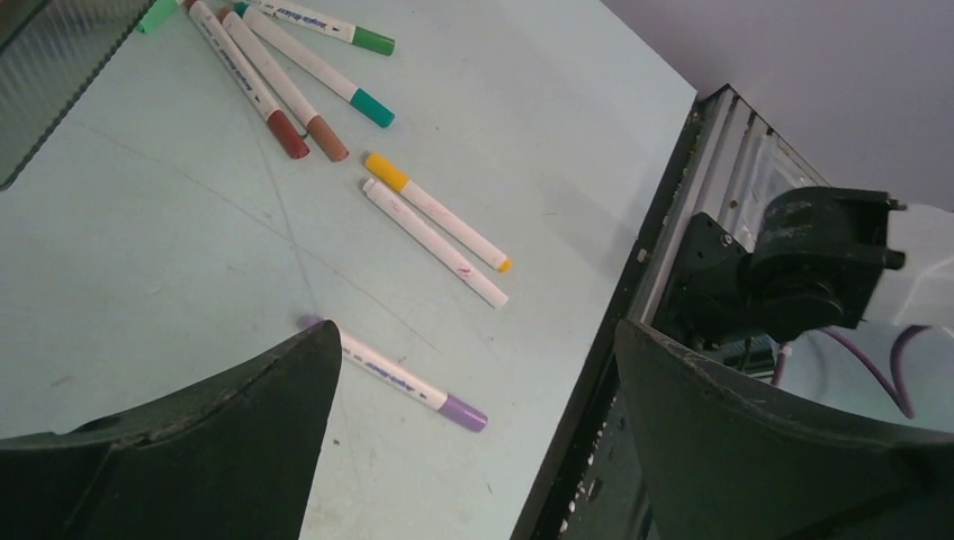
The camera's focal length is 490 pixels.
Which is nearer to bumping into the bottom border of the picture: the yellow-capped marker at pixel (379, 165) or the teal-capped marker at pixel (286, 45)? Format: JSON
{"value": "the yellow-capped marker"}
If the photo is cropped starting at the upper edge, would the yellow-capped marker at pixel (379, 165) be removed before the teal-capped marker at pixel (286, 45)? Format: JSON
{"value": "no"}
